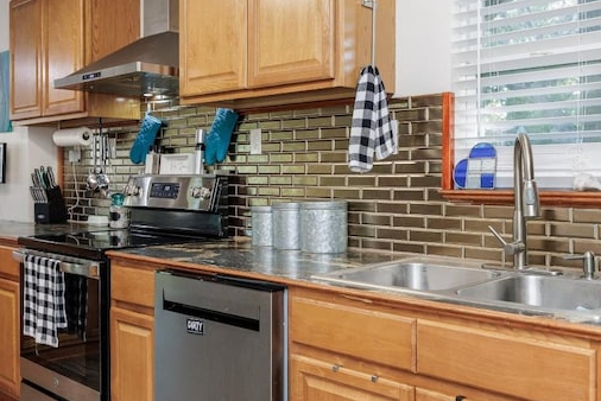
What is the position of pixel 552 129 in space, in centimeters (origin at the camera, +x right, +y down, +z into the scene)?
(82, -23, 206)

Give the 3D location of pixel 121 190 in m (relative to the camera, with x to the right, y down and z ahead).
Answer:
(-1.03, -0.06, 3.73)

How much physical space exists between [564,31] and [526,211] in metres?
0.63

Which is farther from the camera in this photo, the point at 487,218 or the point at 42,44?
the point at 42,44

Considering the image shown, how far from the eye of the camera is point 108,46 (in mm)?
3517

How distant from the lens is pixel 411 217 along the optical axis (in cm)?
238

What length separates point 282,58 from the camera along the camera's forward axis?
235cm

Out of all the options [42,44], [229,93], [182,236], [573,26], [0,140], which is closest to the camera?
[573,26]

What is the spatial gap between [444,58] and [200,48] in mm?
1026

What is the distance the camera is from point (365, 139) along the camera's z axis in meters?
2.24

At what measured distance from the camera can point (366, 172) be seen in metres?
2.52

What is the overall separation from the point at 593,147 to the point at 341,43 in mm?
882

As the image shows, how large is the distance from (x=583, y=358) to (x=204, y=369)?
1.23m

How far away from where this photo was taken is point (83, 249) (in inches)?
104

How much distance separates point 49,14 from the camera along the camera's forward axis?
12.1ft

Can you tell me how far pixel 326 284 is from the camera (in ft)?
5.89

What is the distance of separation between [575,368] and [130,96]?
2.83m

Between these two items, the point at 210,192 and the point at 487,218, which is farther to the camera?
the point at 210,192

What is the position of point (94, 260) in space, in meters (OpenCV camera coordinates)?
(-0.82, 0.24, 2.58)

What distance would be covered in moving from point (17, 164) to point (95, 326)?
219cm

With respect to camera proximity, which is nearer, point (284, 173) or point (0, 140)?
point (284, 173)

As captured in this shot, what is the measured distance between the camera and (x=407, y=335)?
62.3 inches

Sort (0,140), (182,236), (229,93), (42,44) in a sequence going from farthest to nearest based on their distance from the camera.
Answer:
(0,140) > (42,44) > (182,236) > (229,93)
